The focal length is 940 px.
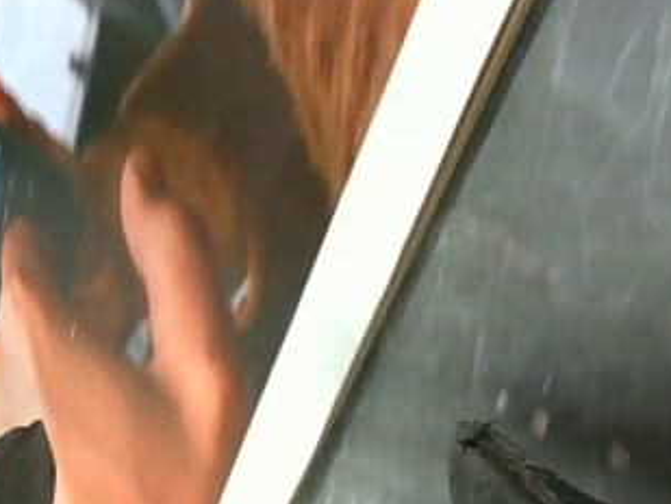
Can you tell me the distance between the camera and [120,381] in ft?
0.717

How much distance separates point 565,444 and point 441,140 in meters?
0.054

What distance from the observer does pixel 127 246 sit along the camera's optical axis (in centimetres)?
21.6

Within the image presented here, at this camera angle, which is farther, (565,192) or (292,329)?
(292,329)

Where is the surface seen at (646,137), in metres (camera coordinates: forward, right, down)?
(0.140, 0.044, -0.016)

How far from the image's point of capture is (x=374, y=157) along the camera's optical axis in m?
0.170

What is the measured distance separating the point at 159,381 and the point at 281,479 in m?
0.040

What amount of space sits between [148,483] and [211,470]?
22mm

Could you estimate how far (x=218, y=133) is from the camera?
193 millimetres

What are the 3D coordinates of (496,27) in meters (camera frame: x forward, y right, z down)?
(0.153, 0.025, -0.035)

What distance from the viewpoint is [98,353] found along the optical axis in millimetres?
224

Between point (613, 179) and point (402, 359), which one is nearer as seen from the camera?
point (613, 179)

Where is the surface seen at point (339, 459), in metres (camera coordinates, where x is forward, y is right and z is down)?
(0.180, 0.001, 0.040)

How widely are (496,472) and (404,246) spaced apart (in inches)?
2.16

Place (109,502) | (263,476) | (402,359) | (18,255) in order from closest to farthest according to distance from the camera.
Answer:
(402,359) < (263,476) < (109,502) < (18,255)

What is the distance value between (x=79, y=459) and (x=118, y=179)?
0.238ft

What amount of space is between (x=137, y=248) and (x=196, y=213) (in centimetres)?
2.1

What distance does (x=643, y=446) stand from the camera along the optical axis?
14.1cm

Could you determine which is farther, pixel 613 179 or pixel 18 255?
pixel 18 255

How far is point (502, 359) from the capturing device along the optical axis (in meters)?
0.156

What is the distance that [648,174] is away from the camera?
140 millimetres

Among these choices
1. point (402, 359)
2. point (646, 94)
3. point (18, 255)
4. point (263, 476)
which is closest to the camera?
point (646, 94)

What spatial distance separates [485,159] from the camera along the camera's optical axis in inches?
6.19
